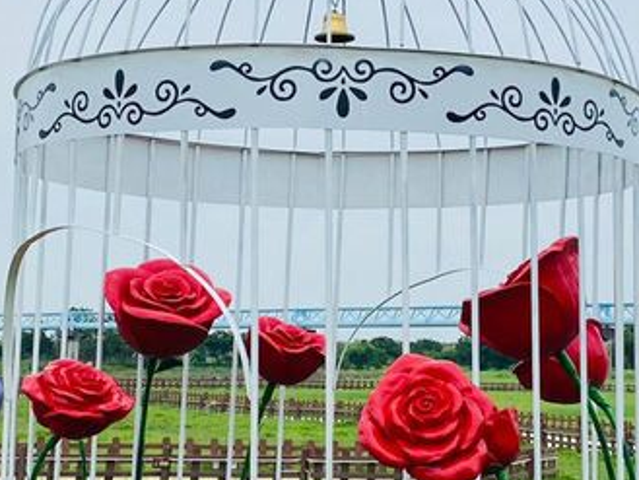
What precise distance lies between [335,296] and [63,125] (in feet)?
7.48

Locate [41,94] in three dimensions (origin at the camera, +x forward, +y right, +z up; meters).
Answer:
(8.17, -1.82, 0.97)

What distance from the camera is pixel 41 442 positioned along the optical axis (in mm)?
18496

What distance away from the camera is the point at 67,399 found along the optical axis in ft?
29.3

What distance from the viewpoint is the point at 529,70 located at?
24.3ft

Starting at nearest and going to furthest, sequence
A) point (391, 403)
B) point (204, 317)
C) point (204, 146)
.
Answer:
point (391, 403)
point (204, 317)
point (204, 146)

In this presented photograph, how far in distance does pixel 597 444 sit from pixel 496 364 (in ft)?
170

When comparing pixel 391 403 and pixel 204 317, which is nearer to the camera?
pixel 391 403

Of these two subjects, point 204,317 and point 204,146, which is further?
point 204,146

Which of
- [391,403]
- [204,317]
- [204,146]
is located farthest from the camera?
[204,146]

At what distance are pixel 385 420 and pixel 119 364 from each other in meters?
47.2

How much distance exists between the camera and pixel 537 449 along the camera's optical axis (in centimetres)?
705

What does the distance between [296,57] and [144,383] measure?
4.05m

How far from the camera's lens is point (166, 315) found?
28.7ft

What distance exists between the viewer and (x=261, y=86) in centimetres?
716

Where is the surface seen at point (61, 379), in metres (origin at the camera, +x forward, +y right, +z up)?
(9.04, -1.87, -1.02)

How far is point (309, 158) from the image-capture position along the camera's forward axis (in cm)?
1161

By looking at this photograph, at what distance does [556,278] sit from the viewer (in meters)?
7.41

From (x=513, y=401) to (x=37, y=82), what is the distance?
110ft

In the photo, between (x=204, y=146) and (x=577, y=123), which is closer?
(x=577, y=123)

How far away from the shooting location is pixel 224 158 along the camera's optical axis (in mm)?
11449

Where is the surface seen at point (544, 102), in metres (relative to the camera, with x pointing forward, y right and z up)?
(7.43, 1.41, 0.86)

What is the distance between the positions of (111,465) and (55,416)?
9963 millimetres
